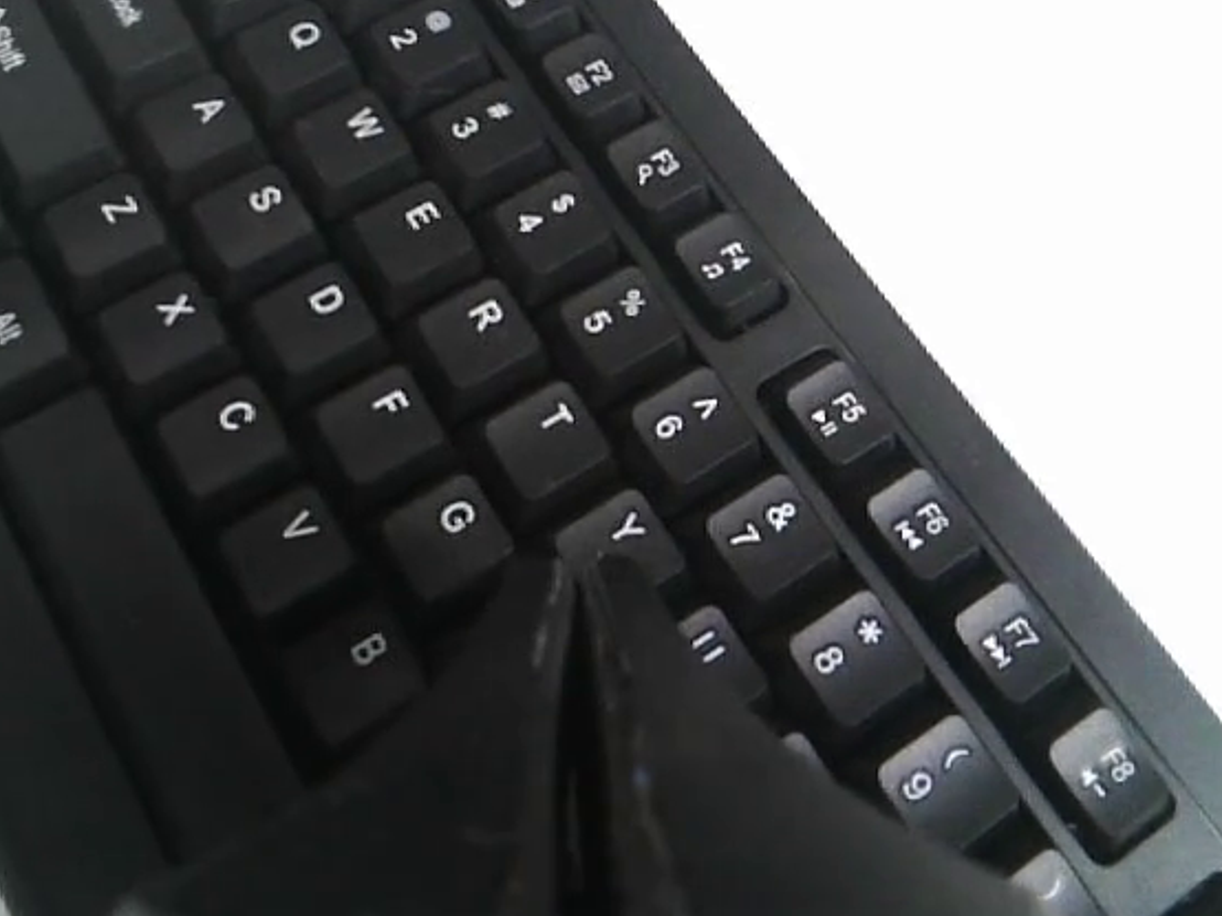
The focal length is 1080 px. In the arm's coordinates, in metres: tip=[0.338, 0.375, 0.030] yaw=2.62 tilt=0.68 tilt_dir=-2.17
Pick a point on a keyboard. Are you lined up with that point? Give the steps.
Keyboard: pixel (312, 312)
Where the gripper would land if lowered vertically: (556, 704)
Offset right in the image: about -0.037 m
Offset up in the image: about 0.054 m
Image right, in the arm's axes = (cos(yaw), sin(yaw)) = (cos(2.62), sin(2.62)) = (-0.867, 0.498)
Image up, in the arm's axes = (-sin(yaw), cos(yaw)) = (-0.498, -0.867)
Move = offset right * image right + offset up * image up = -0.037 * (-0.867, 0.498) + 0.054 * (-0.498, -0.867) = (0.005, -0.065) m
Target = tip + move = (0.338, 0.375) + (0.005, -0.065) = (0.343, 0.310) m
Length of the move = sqrt(0.005^2 + (-0.065)^2) = 0.065 m
Lined up (within 0.02 m)? 0.065 >= 0.02, so no
